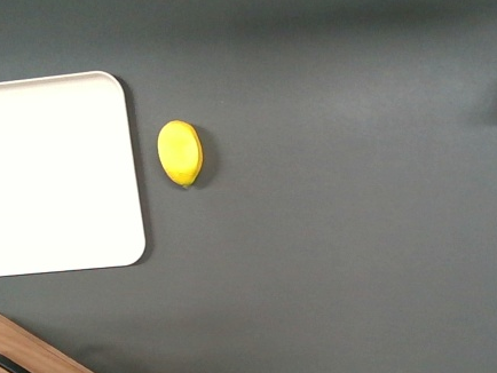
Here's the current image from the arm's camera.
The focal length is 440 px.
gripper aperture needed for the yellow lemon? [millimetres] 56 mm
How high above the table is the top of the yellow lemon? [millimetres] 41 mm
